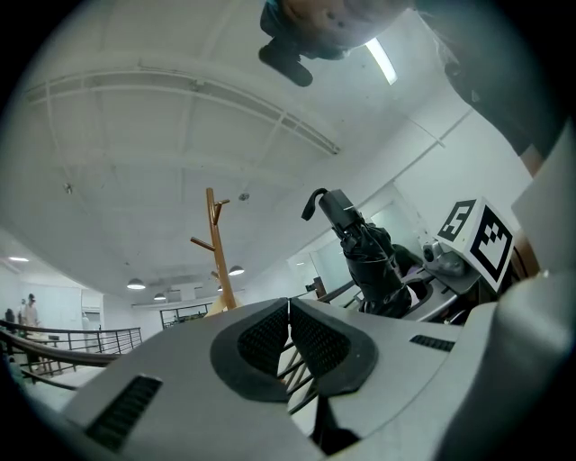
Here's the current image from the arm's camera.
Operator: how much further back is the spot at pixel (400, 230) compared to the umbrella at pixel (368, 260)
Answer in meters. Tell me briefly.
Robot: by 3.12 m
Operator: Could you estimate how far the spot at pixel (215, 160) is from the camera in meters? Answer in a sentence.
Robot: It's 2.12 m away.
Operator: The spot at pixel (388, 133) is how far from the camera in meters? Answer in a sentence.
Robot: It's about 1.80 m away.
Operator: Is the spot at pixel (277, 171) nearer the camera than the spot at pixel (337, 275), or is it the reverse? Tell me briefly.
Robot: The spot at pixel (277, 171), I think.
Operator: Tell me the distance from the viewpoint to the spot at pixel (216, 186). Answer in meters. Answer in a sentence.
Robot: That's 2.63 m.
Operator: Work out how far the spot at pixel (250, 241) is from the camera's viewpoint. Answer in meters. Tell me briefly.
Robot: Estimated at 4.92 m.
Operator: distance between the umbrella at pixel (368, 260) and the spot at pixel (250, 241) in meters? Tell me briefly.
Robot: Around 5.02 m, point to point.
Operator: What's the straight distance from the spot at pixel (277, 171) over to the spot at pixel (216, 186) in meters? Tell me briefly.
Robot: Just about 1.37 m.
